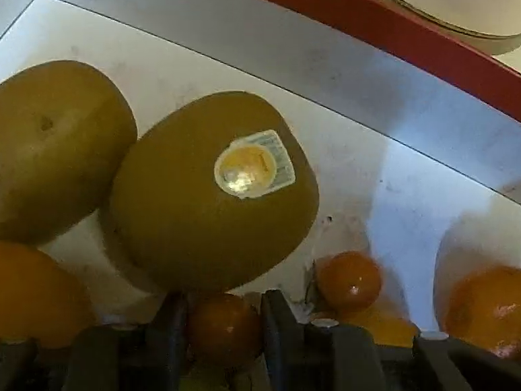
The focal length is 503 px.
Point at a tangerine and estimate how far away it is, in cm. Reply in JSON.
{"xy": [500, 311], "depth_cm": 15.4}
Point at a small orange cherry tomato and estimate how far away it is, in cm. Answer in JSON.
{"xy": [225, 327], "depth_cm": 14.0}
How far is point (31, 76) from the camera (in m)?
0.157
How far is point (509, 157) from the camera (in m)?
0.184
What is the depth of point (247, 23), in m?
0.191
